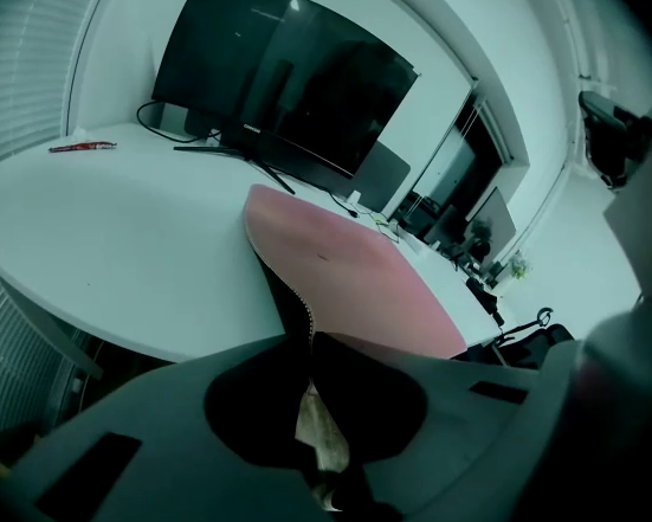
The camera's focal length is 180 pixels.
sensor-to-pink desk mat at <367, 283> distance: 0.286 meters.
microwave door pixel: Not in frame.
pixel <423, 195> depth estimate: 1.224 meters.
